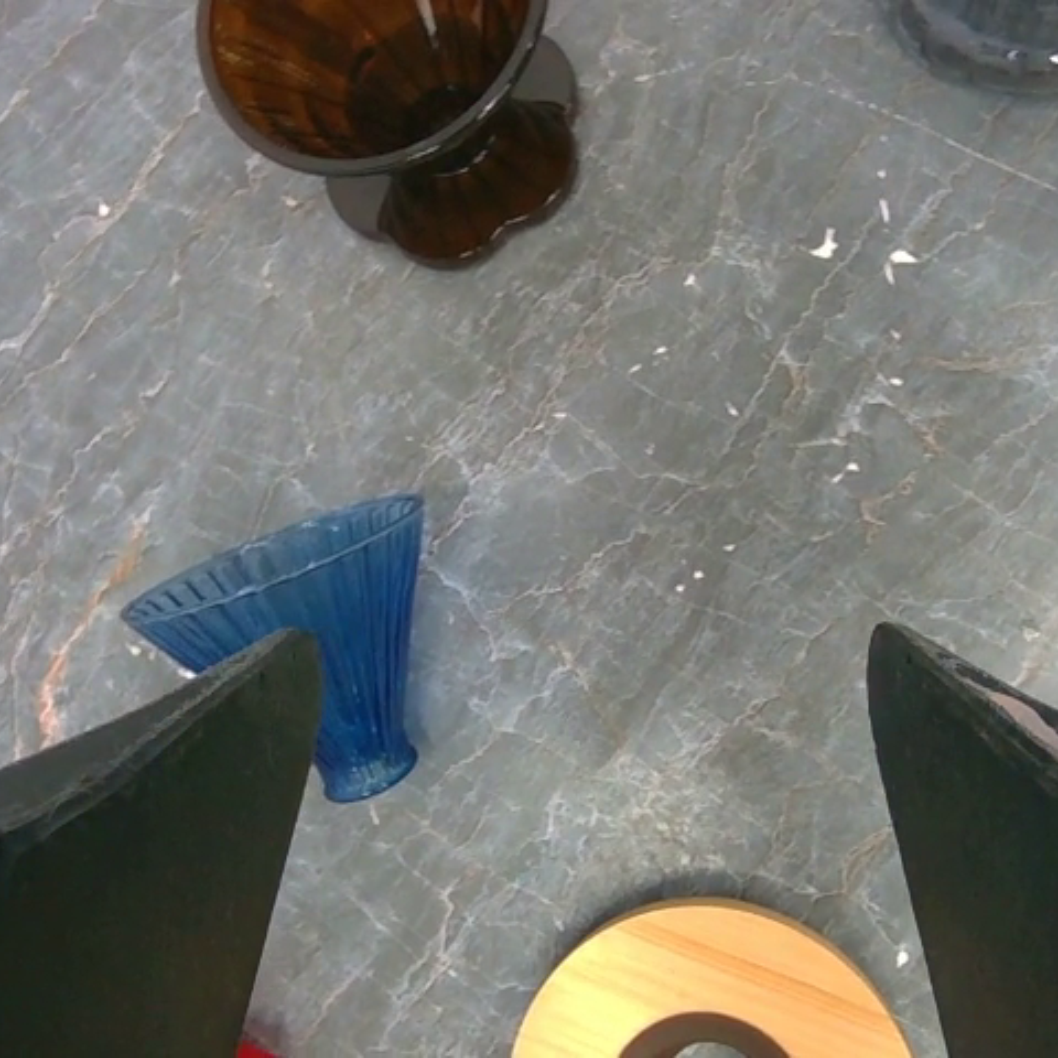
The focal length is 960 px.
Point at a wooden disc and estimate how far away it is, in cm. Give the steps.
Pixel: (706, 968)
Edge pixels: (547, 978), (867, 978)
Size in pixels = 867 - 547 = 320 px
True size ≈ 9.2 cm
Depth = focal length · true size / size in pixels = 960 · 9.2 / 320 = 27.6 cm
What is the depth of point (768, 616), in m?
0.308
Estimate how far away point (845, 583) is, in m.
0.305
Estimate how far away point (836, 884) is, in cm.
29.4
